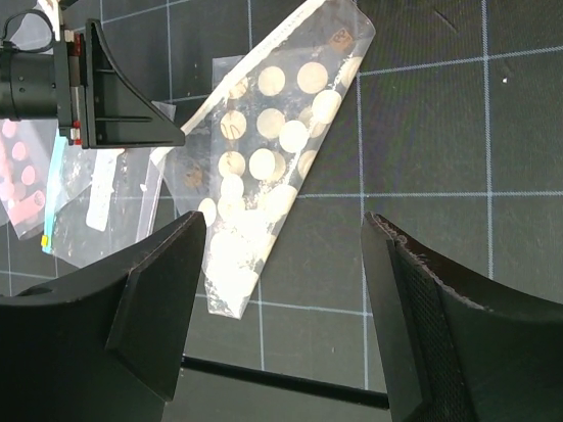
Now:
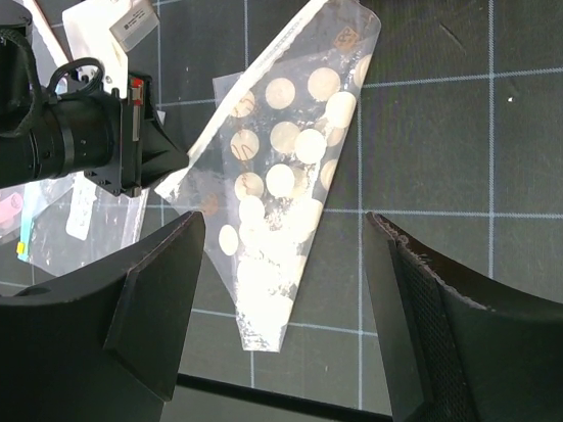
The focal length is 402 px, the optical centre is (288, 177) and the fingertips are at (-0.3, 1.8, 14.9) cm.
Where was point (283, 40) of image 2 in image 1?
[283, 31]
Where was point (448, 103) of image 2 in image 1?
[443, 87]
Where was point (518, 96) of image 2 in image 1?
[512, 77]
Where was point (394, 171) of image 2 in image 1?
[394, 154]
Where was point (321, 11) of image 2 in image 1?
[321, 8]
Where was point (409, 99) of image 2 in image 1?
[405, 84]
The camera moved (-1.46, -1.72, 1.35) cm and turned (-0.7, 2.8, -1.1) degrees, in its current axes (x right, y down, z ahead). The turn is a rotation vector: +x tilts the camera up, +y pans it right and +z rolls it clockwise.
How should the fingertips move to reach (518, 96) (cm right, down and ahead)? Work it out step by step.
Match in image 1: (512, 77)
Lens distortion: small
Without the rotation = (512, 77) rotated by (0.7, -2.8, 1.1) degrees = (489, 78)
Disparity in x = 489 − 518 = -29 px
Pixels from centre = 489 − 288 = 201 px
Depth = (focal length × move right − pixels from centre × move ahead) / disparity = (402 × (-1.46) − 201 × 1.35) / (-29) = (-586.92 − 271.35) / (-29) = -858.27 / (-29) = 29.6 cm
Right of the camera ≈ 17.1 cm
Down from the camera ≈ -6.0 cm
Offset = (right, down, depth) − fingertips = (17.1, -6.0, 29.6) − (-0.3, 1.8, 14.9) = (17.4, -7.8, 14.7) cm
Would closing now pinch that exact spot? no
